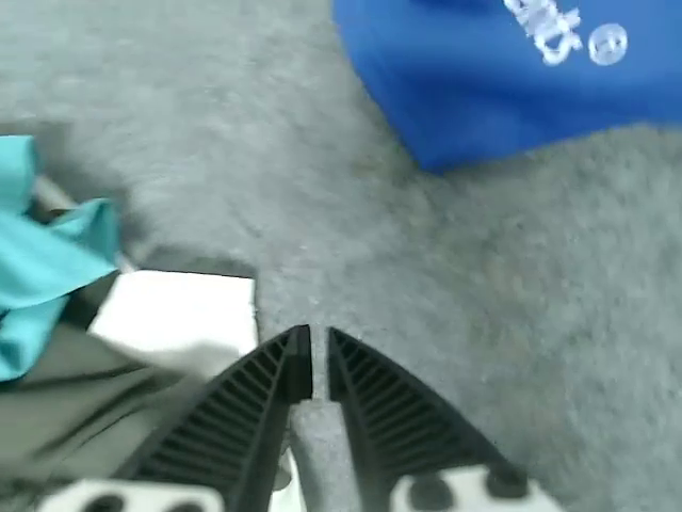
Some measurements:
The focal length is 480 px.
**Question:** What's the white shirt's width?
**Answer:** about 4.7 cm

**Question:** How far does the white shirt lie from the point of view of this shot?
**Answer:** about 24.1 cm

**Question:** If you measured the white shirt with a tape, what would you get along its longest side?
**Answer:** about 7.8 cm

